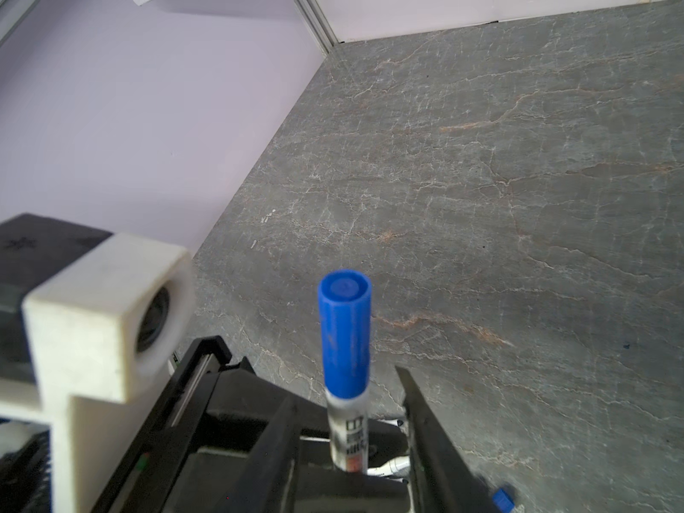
distance from camera to the spot at pixel (573, 383), in inches? Format: JSON -> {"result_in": 8.9}
camera to the spot at pixel (318, 205) distance pls
(in inches) Format: JSON -> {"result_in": 18.9}
Depth of the spot at pixel (648, 425) from the viewer, in inches? Format: JSON -> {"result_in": 7.7}
please estimate depth for the spot at pixel (160, 178)
(in inches) Format: JSON -> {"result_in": 23.0}
For this image, determine the depth of the spot at pixel (75, 453). (in inches) Format: JSON -> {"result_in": 3.2}
Looking at this photo, what's the depth of the spot at pixel (519, 188), in inches? Format: JSON -> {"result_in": 12.1}
